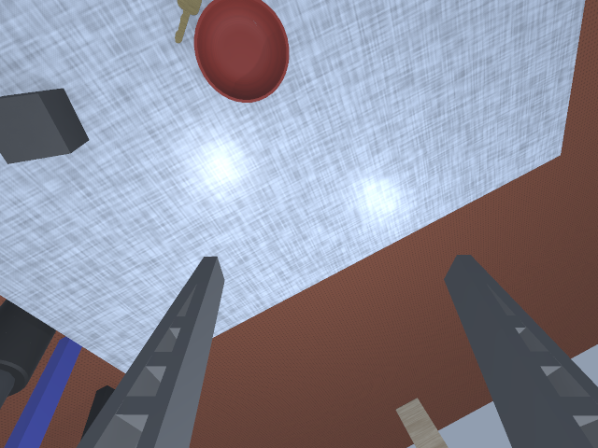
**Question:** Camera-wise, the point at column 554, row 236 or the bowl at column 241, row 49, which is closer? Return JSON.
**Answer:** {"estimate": "bowl at column 241, row 49"}

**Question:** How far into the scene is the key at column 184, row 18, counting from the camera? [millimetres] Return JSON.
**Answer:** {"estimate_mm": 281}

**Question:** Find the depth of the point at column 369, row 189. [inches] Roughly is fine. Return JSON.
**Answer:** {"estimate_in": 17}

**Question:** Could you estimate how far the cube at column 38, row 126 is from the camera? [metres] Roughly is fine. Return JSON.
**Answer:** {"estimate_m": 0.25}

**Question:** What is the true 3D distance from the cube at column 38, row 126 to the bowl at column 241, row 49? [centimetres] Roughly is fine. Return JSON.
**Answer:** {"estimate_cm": 20}

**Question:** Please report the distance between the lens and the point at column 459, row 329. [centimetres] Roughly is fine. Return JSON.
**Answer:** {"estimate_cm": 244}

